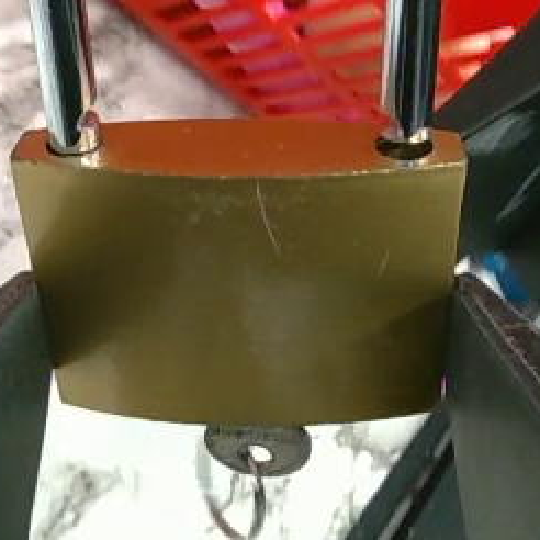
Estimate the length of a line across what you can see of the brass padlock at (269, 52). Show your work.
Actual span ≈ 5.5 cm
Edge pixels: (38, 52), (435, 52)
Apparent span = 435 - 38 = 397 px
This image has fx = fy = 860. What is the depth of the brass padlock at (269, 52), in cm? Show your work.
Distance = focal length * actual span / apparent span = 860 * 5.5 / 397 = 11.9 cm
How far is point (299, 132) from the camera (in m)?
0.134
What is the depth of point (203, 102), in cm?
39.8
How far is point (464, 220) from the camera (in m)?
0.191
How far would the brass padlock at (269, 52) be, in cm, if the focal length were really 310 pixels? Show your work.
Distance = focal length * actual span / apparent span = 310 * 5.5 / 397 = 4.3 cm
